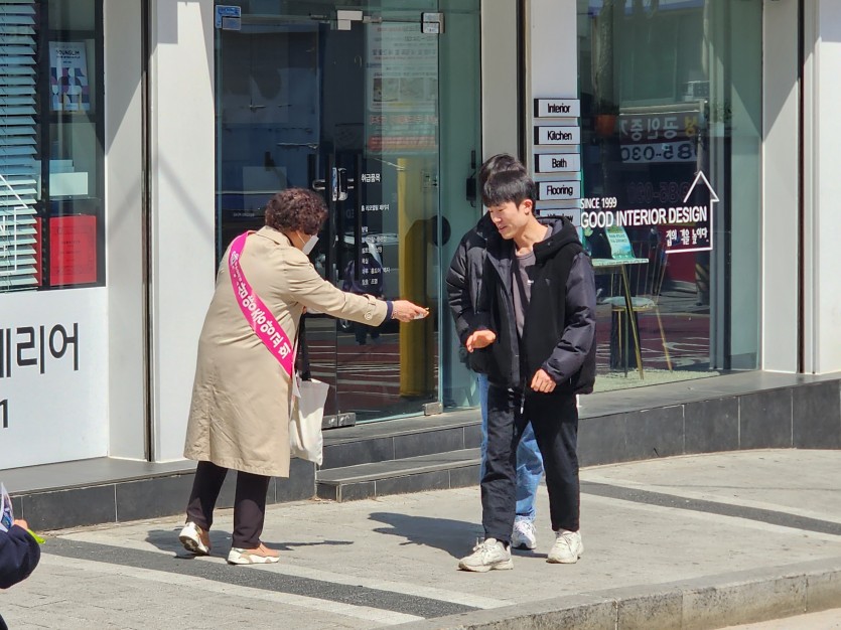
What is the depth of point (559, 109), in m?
18.331
